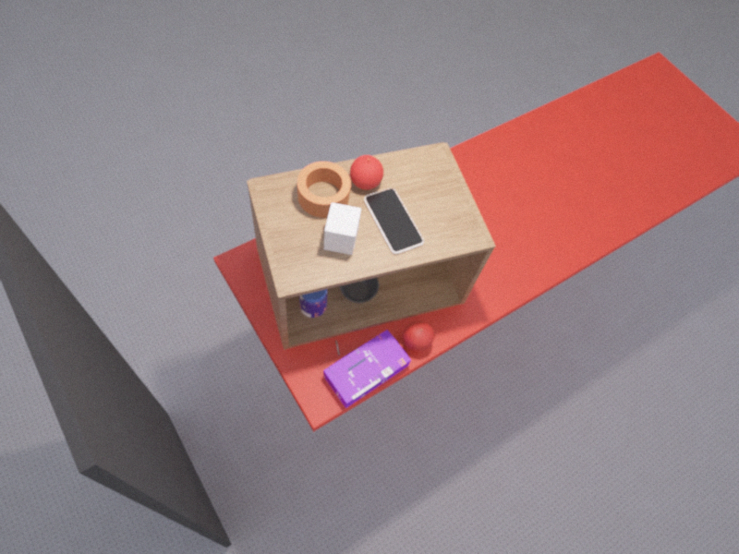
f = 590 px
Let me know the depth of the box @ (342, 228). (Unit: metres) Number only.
1.13
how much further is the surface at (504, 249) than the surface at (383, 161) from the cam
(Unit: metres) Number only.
0.25
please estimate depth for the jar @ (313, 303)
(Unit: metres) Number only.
1.34
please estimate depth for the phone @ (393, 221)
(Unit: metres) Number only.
1.23
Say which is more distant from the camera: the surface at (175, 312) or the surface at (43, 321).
surface at (175, 312)
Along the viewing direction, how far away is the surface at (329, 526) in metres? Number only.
2.05
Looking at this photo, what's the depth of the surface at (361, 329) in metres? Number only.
1.41
